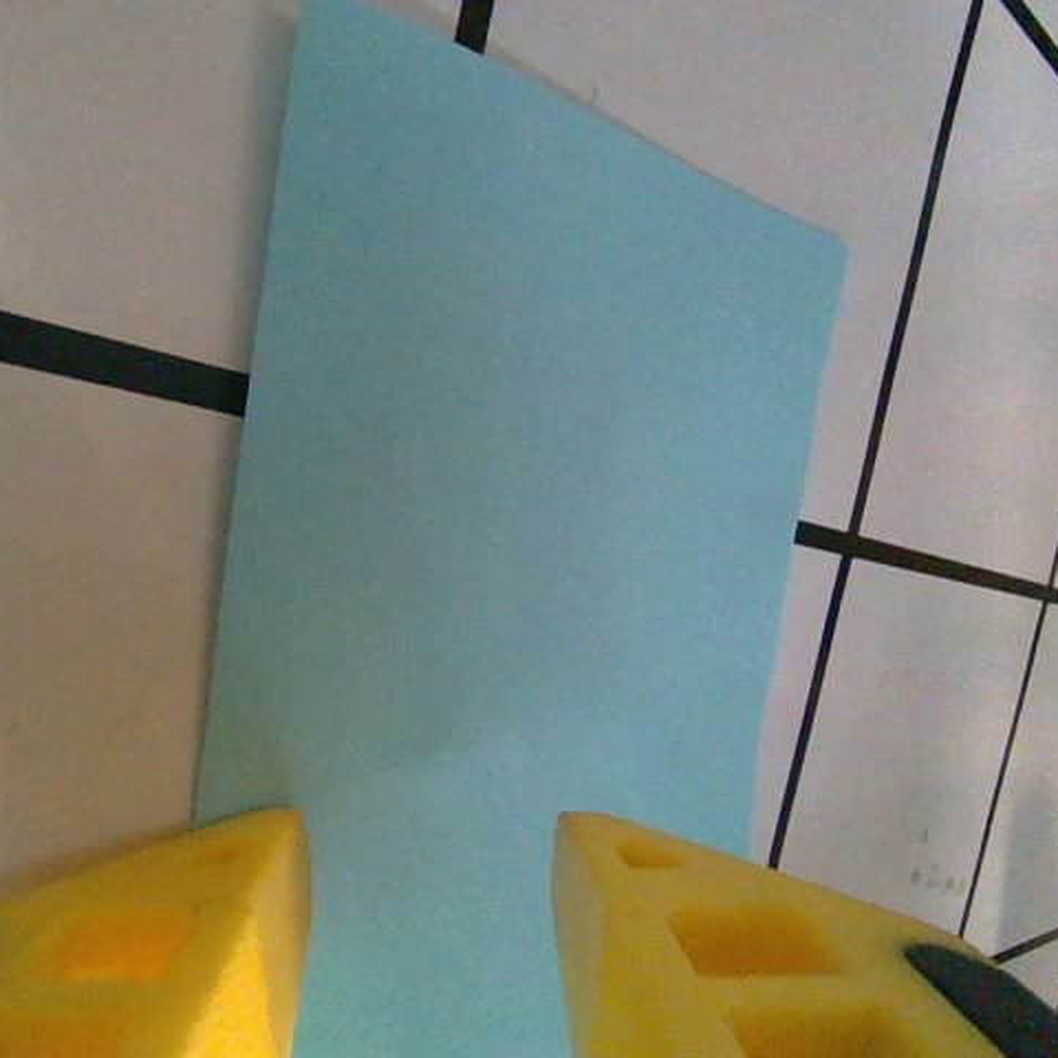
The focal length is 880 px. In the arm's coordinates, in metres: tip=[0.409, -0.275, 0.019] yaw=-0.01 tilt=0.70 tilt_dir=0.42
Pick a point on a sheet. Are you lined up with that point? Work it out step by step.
Sheet: pixel (527, 486)
Spot straight below the gripper: (378, 818)
Gap right in the image ≈ 0.022 m
Gap up in the image ≈ 0.037 m
Image right, in the arm's axes = (cos(yaw), sin(yaw)) = (cos(-0.01), sin(-0.01)) = (1.000, -0.010)
Image up, in the arm's axes = (-sin(yaw), cos(yaw)) = (0.010, 1.000)
Move = gap right × image right + gap up × image up = 0.022 × (1.000, -0.010) + 0.037 × (0.010, 1.000) = (0.022, 0.037) m
New position = tip + move = (0.409, -0.275) + (0.022, 0.037) = (0.431, -0.238) m
Distance to move = √(0.022² + 0.037²) = 0.043 m
Lined up (within 0.02 m)? 0.043 ≥ 0.02, so no
